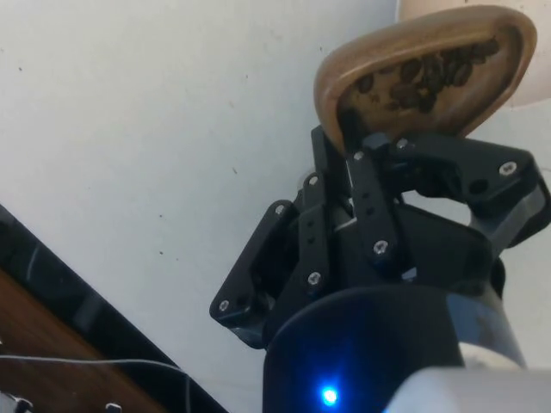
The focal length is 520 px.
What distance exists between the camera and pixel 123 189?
53.3 centimetres

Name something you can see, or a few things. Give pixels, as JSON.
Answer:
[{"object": "bowl", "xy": [411, 6]}]

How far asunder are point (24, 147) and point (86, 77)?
12.8 centimetres

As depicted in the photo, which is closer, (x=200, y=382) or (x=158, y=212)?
(x=158, y=212)

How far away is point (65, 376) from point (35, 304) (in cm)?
22.6

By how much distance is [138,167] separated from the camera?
505mm

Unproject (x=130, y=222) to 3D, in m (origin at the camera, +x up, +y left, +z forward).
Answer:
(-0.007, 0.159, 0.568)

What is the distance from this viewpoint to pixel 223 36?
388mm

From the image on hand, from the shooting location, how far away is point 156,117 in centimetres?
45.7

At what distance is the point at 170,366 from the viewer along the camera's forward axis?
0.85m

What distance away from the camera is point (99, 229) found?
1.933 feet

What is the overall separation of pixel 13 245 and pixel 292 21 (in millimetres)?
555

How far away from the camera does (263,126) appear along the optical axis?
437mm

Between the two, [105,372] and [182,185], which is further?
[105,372]

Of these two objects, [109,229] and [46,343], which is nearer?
[109,229]

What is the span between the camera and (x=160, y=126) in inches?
18.20

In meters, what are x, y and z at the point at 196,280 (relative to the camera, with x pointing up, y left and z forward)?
(-0.076, 0.095, 0.615)

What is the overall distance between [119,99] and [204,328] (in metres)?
0.34
